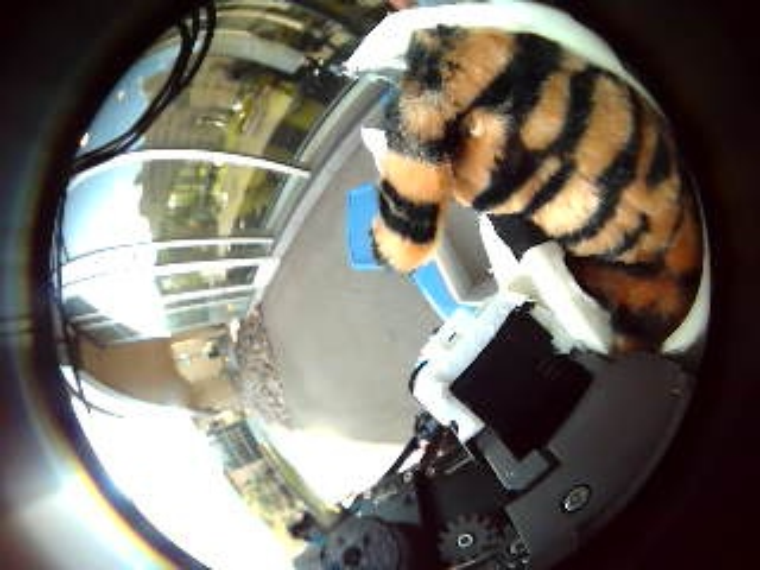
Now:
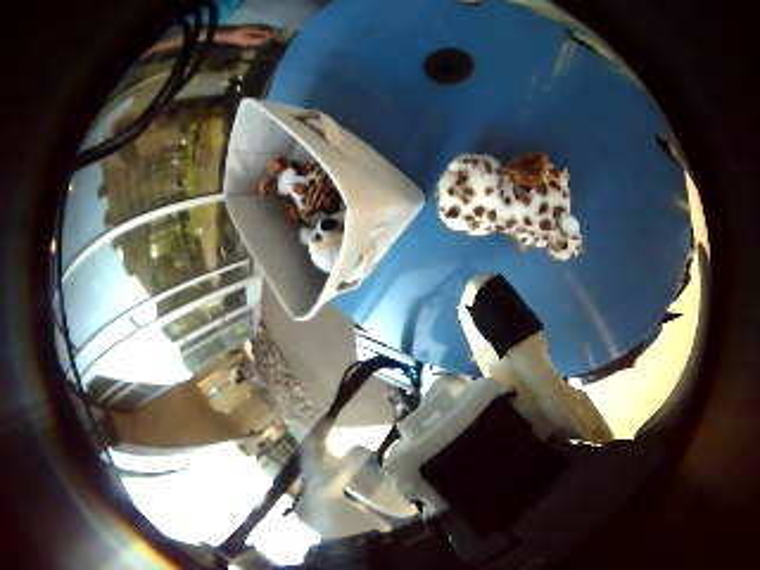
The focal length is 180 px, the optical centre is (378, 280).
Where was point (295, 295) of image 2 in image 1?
[454, 282]
